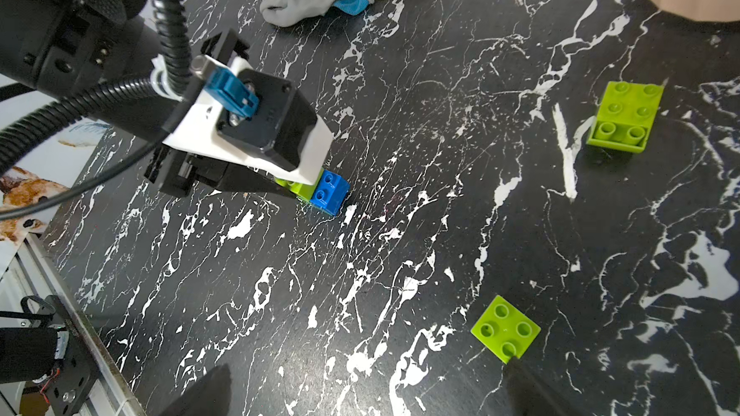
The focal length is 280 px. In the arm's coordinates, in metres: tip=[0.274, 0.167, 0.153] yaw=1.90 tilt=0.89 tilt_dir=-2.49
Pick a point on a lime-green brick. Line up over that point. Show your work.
Lime-green brick: pixel (505, 330)
Spot straight below the gripper: (440, 356)
Error right in the picture ≈ 0.048 m
Error up in the picture ≈ 0.016 m
Picture right, in the arm's axes = (cos(yaw), sin(yaw)) = (cos(1.90), sin(1.90)) = (-0.323, 0.946)
Picture up, in the arm's axes = (-sin(yaw), cos(yaw)) = (-0.946, -0.323)
Move = error right · picture right + error up · picture up = 0.048 · (-0.323, 0.946) + 0.016 · (-0.946, -0.323) = (-0.031, 0.040) m
New position = tip + move = (0.274, 0.167) + (-0.031, 0.040) = (0.243, 0.207) m
Length of the move = √((-0.031)² + 0.040²) = 0.051 m
Lined up already (within 0.02 m)? 0.051 ≥ 0.02, so no
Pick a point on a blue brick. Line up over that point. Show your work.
Blue brick: pixel (332, 187)
Spot straight below the gripper: (440, 356)
Error right in the picture ≈ -0.084 m
Error up in the picture ≈ 0.135 m
Picture right, in the arm's axes = (cos(yaw), sin(yaw)) = (cos(1.90), sin(1.90)) = (-0.323, 0.946)
Picture up, in the arm's axes = (-sin(yaw), cos(yaw)) = (-0.946, -0.323)
Move = error right · picture right + error up · picture up = -0.084 · (-0.323, 0.946) + 0.135 · (-0.946, -0.323) = (-0.101, -0.123) m
New position = tip + move = (0.274, 0.167) + (-0.101, -0.123) = (0.173, 0.044) m
Length of the move = √((-0.101)² + (-0.123)²) = 0.159 m
Lined up already (within 0.02 m)? 0.159 ≥ 0.02, so no
